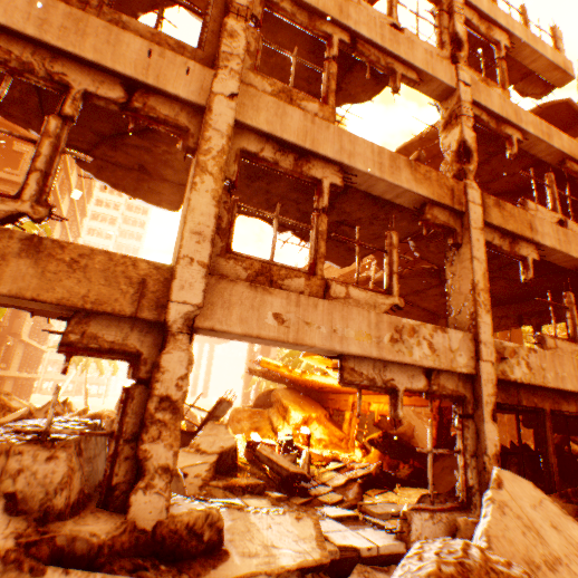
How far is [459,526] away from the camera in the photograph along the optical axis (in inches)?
191

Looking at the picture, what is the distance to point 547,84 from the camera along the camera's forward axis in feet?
37.1

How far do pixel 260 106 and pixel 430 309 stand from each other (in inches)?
411

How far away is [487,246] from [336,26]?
16.7 ft

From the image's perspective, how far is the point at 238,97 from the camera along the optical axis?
513 cm

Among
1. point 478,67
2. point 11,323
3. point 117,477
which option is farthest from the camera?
point 11,323

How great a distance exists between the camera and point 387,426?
1883cm

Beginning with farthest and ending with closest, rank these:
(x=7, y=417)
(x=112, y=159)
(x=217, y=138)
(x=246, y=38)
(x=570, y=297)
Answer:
(x=570, y=297) → (x=7, y=417) → (x=112, y=159) → (x=246, y=38) → (x=217, y=138)

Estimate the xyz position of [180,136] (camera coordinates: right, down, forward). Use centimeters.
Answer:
(-148, -206, 477)

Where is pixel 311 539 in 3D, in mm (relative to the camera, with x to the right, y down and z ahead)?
(268, 2983, 4304)

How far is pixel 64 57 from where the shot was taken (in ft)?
13.9

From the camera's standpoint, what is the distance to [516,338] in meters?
27.0

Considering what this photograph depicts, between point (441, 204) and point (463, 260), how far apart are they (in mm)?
1108

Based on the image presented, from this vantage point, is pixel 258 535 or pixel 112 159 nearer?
pixel 258 535

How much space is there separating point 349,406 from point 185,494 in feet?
38.9

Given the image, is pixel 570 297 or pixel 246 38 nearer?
pixel 246 38

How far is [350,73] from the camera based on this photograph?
7.79 meters

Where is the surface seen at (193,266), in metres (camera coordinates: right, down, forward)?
(-1.13, -0.27, 4.19)

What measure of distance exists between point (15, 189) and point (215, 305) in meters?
27.0

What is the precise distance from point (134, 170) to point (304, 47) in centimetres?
429

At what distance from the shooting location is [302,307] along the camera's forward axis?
15.7ft

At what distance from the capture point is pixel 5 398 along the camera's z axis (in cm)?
980

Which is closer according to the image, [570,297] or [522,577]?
[522,577]
